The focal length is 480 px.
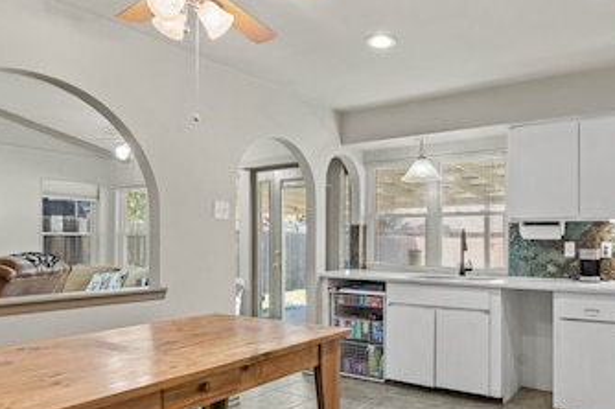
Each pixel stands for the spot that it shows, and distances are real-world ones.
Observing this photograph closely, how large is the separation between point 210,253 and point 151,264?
0.41m

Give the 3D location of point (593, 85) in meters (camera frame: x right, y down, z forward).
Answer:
(2.08, -0.85, 3.36)

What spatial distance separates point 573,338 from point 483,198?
1.52 meters

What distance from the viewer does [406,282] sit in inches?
154

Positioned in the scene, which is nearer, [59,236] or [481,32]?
[481,32]

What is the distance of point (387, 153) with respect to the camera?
4.88 meters

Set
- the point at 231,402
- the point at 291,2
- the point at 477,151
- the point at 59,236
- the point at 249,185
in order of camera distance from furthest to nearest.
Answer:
the point at 59,236, the point at 249,185, the point at 477,151, the point at 231,402, the point at 291,2

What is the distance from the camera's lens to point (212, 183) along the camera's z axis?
355 centimetres

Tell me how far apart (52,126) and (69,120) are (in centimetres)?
47

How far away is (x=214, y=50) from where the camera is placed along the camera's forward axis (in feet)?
11.4

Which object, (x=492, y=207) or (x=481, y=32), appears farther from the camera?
(x=492, y=207)

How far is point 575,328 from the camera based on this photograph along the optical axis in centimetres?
304

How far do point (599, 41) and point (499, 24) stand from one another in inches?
27.8

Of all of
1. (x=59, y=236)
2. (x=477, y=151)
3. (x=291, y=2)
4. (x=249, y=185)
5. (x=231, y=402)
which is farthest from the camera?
(x=59, y=236)

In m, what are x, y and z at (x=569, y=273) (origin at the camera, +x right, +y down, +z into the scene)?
(2.11, 0.55, 3.58)

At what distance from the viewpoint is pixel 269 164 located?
5.68 metres

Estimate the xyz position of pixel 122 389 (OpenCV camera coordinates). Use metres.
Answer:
(-0.51, 0.53, 1.40)

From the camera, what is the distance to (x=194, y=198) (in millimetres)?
3437

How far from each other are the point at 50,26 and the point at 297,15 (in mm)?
1286

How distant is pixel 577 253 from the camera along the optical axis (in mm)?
3553

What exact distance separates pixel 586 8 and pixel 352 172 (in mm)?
2745

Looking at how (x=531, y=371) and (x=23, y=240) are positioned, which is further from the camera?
(x=23, y=240)

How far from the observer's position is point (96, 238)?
309 inches
